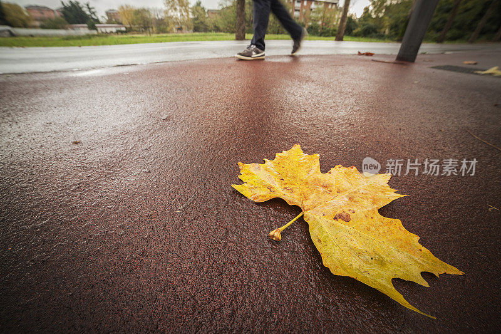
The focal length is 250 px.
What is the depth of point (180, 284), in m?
0.174
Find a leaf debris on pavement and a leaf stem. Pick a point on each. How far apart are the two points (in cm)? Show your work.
Leaf debris on pavement: at (344, 220), depth ≈ 20.2 cm
Leaf stem: at (278, 230), depth ≈ 20.0 cm
Offset across the image ≈ 5.4 cm
Depth offset = 20.2 - 20.0 = 0.2 cm
Total distance = sqrt(offset across the image^2 + depth offset^2) = sqrt(5.4^2 + 0.2^2) = 5.4 cm
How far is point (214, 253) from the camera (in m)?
0.192
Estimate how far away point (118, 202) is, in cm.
23.0
